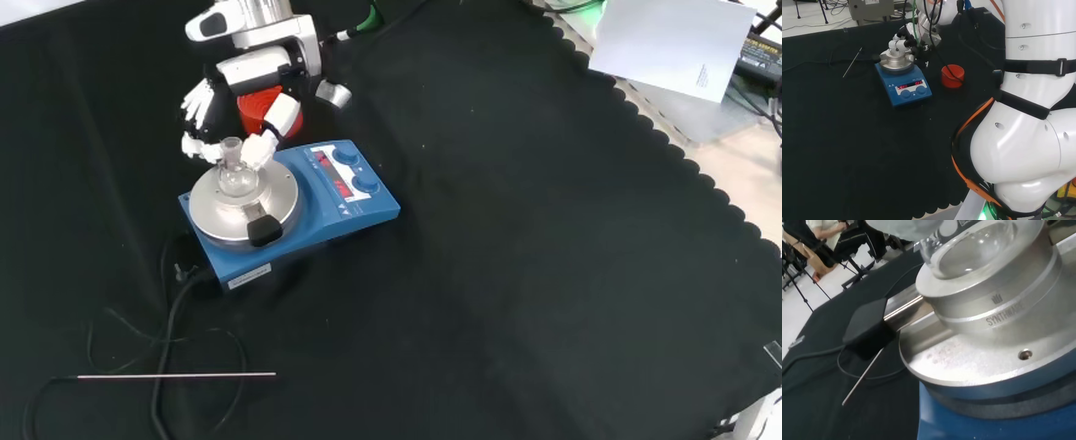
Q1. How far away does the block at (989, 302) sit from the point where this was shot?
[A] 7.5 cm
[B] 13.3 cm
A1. [B]

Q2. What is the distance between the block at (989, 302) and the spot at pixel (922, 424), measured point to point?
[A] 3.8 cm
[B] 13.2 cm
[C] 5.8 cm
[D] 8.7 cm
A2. [D]

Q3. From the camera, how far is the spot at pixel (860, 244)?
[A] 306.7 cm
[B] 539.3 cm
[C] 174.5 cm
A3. [A]

